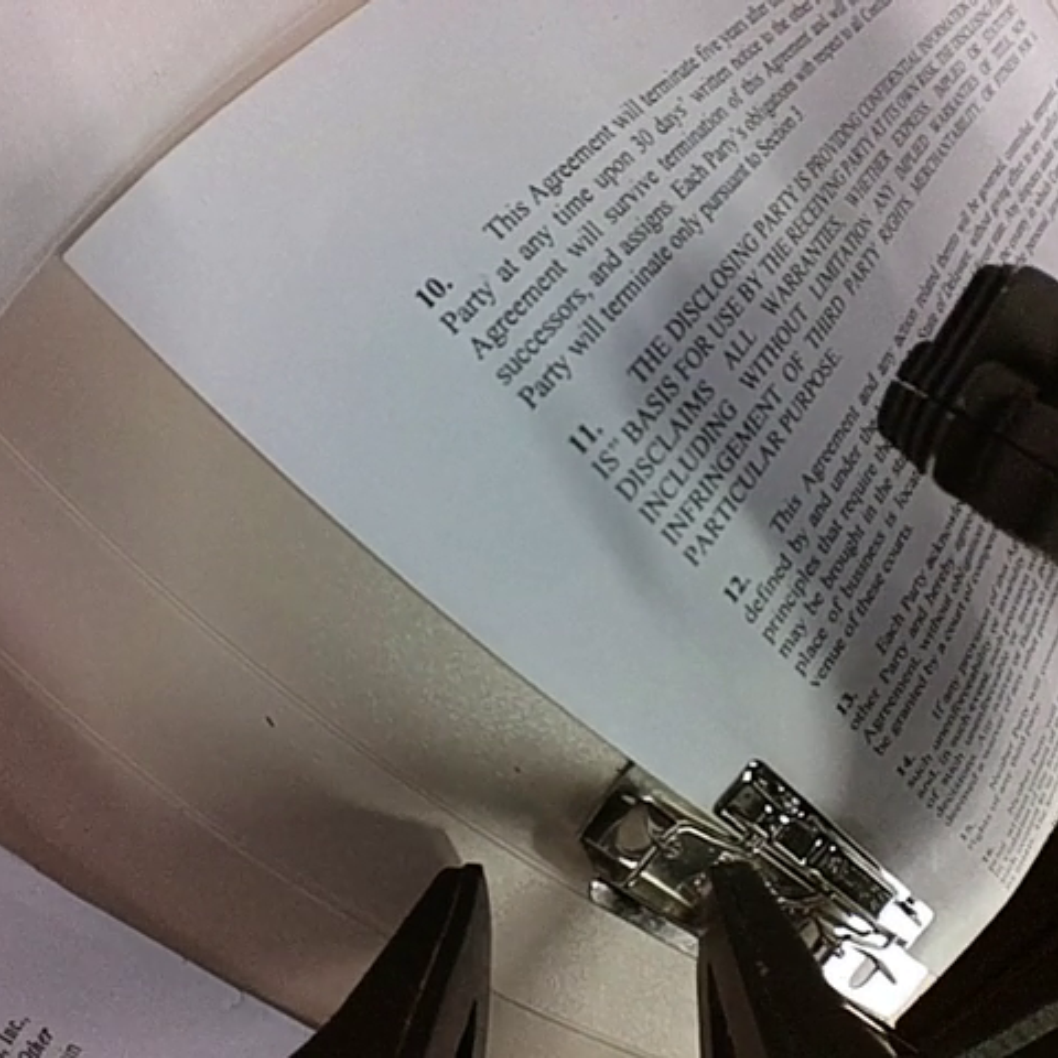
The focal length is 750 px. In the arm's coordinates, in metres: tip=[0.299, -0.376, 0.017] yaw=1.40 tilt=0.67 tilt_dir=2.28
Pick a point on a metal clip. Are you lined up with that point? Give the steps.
Metal clip: pixel (653, 847)
Where the gripper would land if lowered vertically: (582, 898)
Gap right in the picture ≈ 0.010 m
Gap up in the picture ≈ 0.006 m
Picture right, in the arm's axes = (cos(yaw), sin(yaw)) = (cos(1.40), sin(1.40)) = (0.170, 0.985)
Picture up, in the arm's axes = (-sin(yaw), cos(yaw)) = (-0.985, 0.170)
Move = gap right × picture right + gap up × picture up = 0.010 × (0.170, 0.985) + 0.006 × (-0.985, 0.170) = (-0.004, 0.011) m
Target = tip + move = (0.299, -0.376) + (-0.004, 0.011) = (0.295, -0.365) m
Length of the move = √((-0.004)² + 0.011²) = 0.012 m
Lined up (within 0.02 m)? 0.012 < 0.02, so yes
